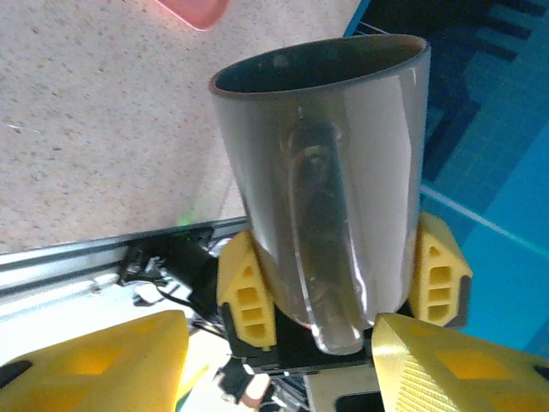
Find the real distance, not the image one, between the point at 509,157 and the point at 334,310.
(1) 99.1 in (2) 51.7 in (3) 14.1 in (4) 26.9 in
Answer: (4)
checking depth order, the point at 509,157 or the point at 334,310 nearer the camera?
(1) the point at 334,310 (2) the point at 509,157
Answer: (1)
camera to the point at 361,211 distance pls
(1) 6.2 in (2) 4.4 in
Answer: (2)
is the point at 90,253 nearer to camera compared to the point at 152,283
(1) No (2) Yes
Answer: (2)
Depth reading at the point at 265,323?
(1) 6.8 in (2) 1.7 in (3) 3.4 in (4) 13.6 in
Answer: (1)
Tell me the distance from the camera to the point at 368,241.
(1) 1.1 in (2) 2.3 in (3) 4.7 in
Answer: (3)
